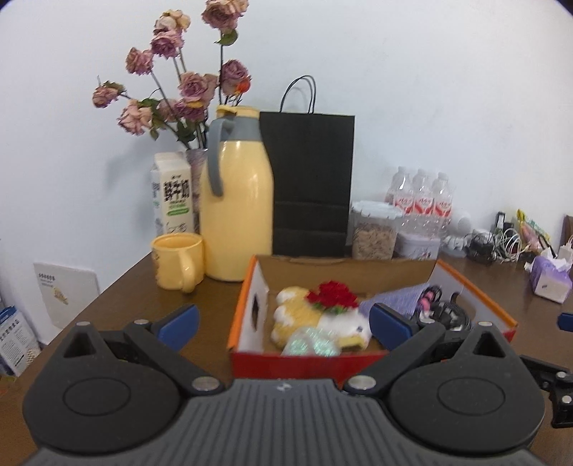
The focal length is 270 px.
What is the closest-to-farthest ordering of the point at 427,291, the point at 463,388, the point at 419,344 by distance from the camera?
the point at 463,388 < the point at 419,344 < the point at 427,291

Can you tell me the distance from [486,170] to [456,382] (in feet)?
2.910

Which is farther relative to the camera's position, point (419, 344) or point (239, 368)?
point (239, 368)

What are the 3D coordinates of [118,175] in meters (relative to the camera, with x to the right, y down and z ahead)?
(-0.513, -0.199, 0.694)

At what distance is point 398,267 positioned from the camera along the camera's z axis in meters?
0.435

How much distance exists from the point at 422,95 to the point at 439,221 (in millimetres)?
363

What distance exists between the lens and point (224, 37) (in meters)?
0.370

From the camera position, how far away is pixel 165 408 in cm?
4.7

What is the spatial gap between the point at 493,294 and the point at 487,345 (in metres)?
0.539

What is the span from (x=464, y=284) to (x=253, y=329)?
0.321 metres

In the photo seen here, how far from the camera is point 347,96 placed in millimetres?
620

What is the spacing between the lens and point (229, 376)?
26.6 cm

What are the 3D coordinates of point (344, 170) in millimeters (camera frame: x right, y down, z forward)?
(131, -152, 563)

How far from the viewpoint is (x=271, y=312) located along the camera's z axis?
0.392 meters

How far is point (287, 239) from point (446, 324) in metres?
0.413

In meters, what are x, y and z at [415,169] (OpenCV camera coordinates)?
(0.367, -0.198, 0.668)

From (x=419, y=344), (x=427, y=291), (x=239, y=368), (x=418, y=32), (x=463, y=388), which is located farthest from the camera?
(x=418, y=32)

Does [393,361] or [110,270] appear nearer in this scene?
[393,361]

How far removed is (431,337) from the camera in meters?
0.079

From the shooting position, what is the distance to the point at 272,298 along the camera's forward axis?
0.428 m

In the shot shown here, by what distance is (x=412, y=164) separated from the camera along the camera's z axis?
0.665 m

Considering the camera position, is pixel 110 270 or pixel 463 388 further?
pixel 110 270
